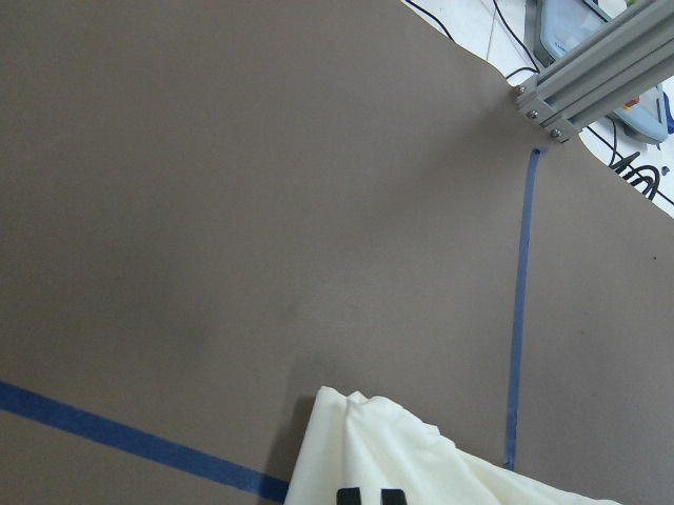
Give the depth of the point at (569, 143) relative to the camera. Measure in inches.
19.6 in
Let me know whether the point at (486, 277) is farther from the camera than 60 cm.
No
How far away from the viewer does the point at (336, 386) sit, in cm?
27.8 cm
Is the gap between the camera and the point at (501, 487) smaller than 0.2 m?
No
